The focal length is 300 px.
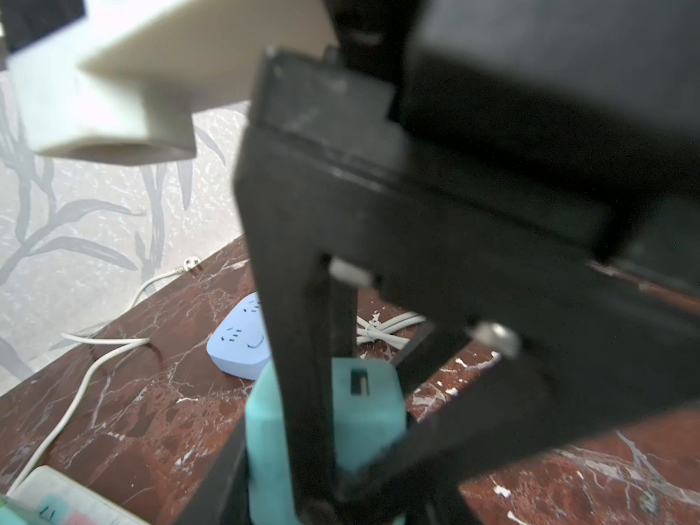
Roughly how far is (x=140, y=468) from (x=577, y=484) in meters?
0.346

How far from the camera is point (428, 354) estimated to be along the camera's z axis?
0.090 meters

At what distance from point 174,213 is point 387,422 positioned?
23.89 inches

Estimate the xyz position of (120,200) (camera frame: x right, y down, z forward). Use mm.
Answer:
(-398, -100, 491)

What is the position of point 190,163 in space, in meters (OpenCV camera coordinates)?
(-0.309, -0.178, 0.556)

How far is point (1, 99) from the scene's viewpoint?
0.376 meters

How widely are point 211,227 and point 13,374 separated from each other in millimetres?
374

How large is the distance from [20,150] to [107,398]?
356 mm

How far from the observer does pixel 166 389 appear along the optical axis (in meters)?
0.334

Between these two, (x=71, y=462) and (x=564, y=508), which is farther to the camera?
(x=71, y=462)

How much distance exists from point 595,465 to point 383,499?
0.203m

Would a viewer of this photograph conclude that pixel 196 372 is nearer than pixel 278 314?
No

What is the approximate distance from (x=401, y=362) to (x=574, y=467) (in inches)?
7.29

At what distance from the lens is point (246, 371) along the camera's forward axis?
0.300 meters

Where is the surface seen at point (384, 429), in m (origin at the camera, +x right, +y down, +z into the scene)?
(0.008, 0.037, 0.071)

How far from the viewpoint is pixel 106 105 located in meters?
0.046

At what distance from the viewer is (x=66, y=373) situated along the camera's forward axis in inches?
16.00

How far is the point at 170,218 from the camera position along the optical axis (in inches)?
21.65

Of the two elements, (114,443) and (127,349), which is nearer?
(114,443)

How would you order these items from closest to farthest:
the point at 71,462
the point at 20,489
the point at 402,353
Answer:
the point at 402,353, the point at 20,489, the point at 71,462

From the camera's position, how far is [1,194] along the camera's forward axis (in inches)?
15.50

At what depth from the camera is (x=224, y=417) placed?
28.6 centimetres

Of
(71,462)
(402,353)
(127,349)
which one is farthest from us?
(127,349)
